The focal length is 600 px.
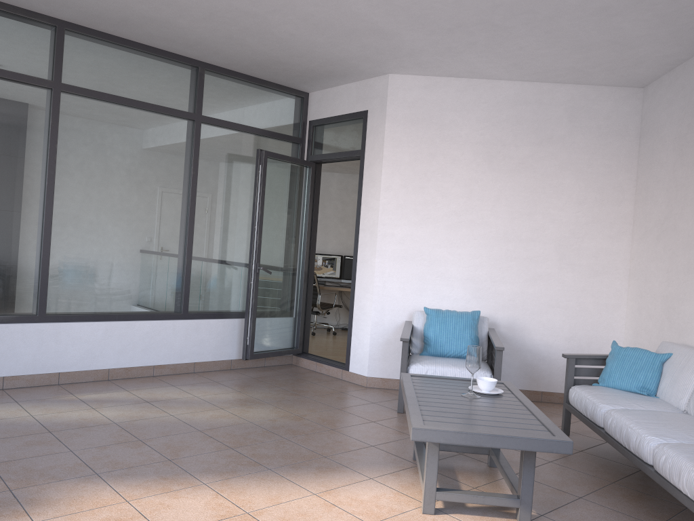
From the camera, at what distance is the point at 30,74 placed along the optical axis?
15.2 feet

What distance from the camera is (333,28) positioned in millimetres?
4519

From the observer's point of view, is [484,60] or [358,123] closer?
[484,60]

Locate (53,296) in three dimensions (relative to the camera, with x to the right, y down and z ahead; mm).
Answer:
(-2367, 287, 4843)

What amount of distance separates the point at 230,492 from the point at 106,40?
386cm

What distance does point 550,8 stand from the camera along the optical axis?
3889 millimetres

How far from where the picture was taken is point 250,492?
301 centimetres

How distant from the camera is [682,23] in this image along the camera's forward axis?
3974 millimetres

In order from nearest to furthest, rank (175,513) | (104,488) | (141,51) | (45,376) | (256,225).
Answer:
(175,513) → (104,488) → (45,376) → (141,51) → (256,225)

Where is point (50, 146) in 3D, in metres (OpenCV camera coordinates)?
(-2.34, -0.90, 4.74)

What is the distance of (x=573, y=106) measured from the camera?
545 cm

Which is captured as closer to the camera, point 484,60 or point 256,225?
point 484,60

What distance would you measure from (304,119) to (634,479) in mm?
4514

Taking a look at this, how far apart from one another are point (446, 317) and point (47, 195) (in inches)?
133

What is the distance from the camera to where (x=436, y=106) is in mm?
5512

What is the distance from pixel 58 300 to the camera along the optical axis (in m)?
4.87

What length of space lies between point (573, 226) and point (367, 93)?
89.3 inches

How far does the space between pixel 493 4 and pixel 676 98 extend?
6.32 feet

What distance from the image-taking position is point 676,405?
3815mm

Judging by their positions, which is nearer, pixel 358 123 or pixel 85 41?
pixel 85 41

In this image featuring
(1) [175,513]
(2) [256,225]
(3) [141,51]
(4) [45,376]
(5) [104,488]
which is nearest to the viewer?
(1) [175,513]

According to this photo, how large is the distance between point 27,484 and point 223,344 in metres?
2.97

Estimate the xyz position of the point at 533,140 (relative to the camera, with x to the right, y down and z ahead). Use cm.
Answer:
(170, -109, 547)
